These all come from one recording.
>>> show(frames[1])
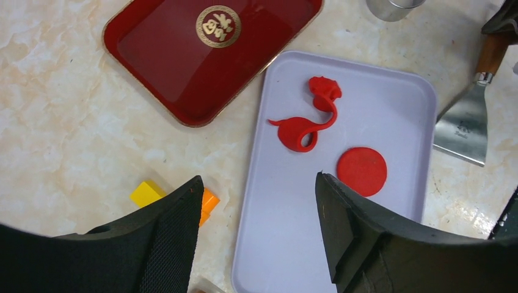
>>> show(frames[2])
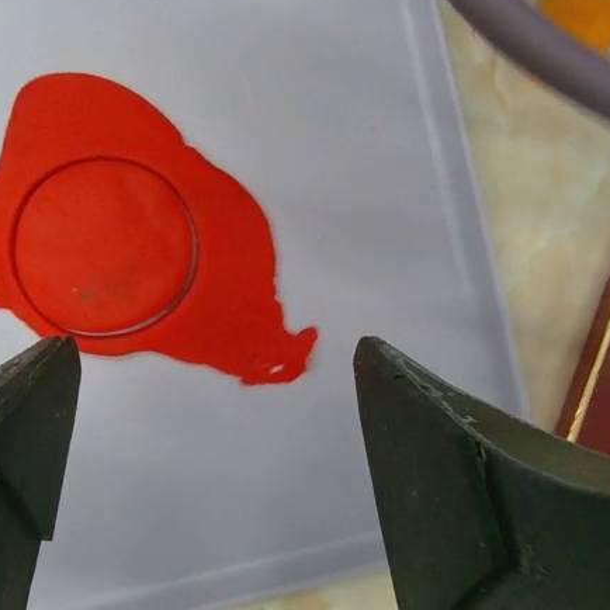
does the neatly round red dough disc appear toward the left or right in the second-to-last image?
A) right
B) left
A
